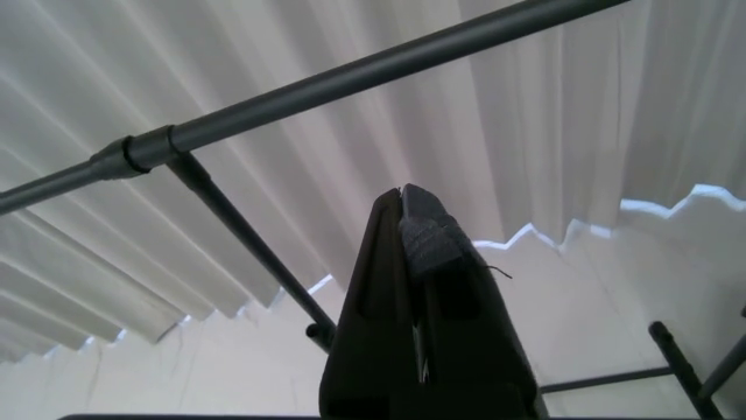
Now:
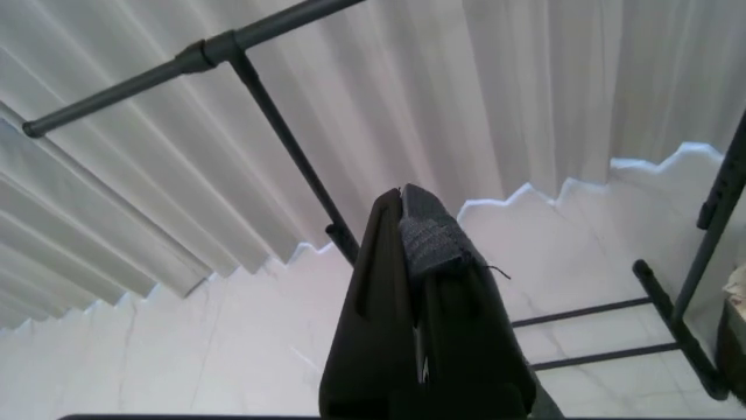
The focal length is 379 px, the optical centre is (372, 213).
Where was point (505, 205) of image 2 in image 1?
[505, 249]
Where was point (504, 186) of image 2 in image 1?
[504, 228]
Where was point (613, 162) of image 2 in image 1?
[623, 204]
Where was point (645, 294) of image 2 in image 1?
[665, 363]
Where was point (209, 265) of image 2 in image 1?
[182, 309]
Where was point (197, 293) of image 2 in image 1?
[169, 338]
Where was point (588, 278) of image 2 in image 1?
[599, 339]
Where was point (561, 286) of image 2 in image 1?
[570, 347]
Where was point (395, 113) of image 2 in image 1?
[387, 156]
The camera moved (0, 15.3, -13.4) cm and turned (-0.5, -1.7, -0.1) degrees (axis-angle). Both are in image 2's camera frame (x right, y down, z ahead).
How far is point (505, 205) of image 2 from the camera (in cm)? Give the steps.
Match in image 1: (505, 249)
Lens distortion: small
Without the rotation = (505, 249) rotated by (0.5, 1.7, 0.1) degrees = (518, 246)
Shift in y = 246 - 205 = 41 px
Pixels from centre = 246 - 213 = 33 px
Depth = (focal length * move down - pixels from centre * move ahead) / shift = (379 * 15.3 - 33 * (-13.4)) / 41 = (5798.7 - (-442.2)) / 41 = 6240.9 / 41 = 152.2 cm
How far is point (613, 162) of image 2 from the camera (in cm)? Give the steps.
Match in image 1: (623, 204)
Lens distortion: small
Without the rotation = (623, 204) rotated by (0.5, 1.7, 0.1) degrees = (640, 201)
Shift in y = 201 - 162 = 39 px
Pixels from centre = 201 - 213 = -12 px
Depth = (focal length * move down - pixels from centre * move ahead) / shift = (379 * 15.3 - (-12) * (-13.4)) / 39 = (5798.7 - 160.8) / 39 = 5637.9 / 39 = 144.6 cm
